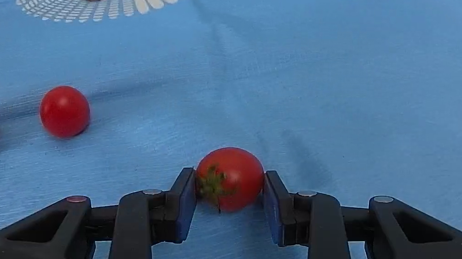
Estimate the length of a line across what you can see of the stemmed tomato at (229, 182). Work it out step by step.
Physical size: about 2.5 cm
Opposite edges: (229, 147), (229, 211)
Size in pixels = 211 - 147 = 64 px
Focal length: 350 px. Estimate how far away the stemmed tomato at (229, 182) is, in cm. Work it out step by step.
Distance = focal length * physical size / size in pixels = 350 * 2.5 / 64 = 13.7 cm
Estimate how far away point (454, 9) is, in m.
0.312
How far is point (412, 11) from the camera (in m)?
0.301
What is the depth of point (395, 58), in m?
0.240
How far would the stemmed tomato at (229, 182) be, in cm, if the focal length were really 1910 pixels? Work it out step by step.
Distance = focal length * physical size / size in pixels = 1910 * 2.5 / 64 = 74.6 cm
